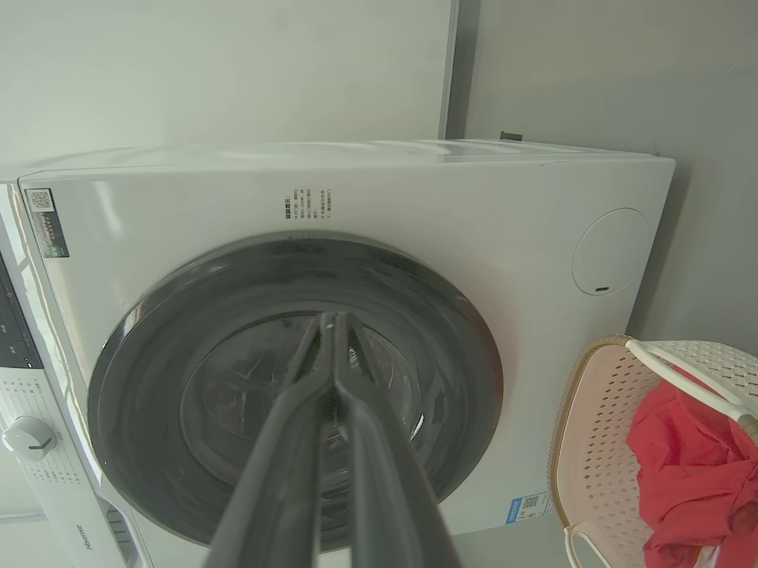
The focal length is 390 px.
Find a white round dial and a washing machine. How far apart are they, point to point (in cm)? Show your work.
White round dial: pixel (31, 440), depth ≈ 49.4 cm
Washing machine: pixel (140, 267), depth ≈ 39.0 cm
Offset across the image ≈ 29.2 cm
Depth offset = 49.4 − 39.0 = 10.4 cm
Total distance = √(offset across the image² + depth offset²) = √(29.2² + 10.4²) = 31.0 cm
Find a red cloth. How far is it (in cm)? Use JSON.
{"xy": [704, 480], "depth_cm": 38.8}
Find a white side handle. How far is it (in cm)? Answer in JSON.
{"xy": [641, 349], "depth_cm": 36.9}
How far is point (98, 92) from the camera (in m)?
0.856
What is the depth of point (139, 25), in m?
0.811
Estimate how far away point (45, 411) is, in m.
0.480
